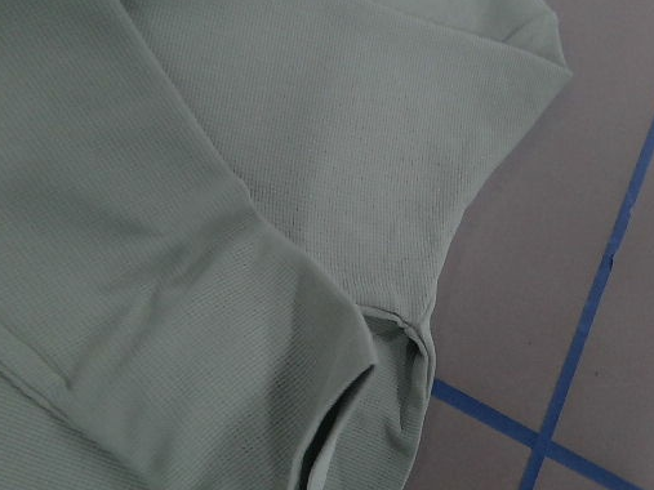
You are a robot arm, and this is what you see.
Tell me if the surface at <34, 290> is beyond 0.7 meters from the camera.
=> No
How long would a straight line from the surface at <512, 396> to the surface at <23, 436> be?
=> 0.258 meters
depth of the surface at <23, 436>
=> 0.265 meters
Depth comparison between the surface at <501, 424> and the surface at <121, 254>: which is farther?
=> The surface at <501, 424>
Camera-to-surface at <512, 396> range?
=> 0.354 meters
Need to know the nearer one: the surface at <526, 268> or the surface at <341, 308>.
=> The surface at <341, 308>
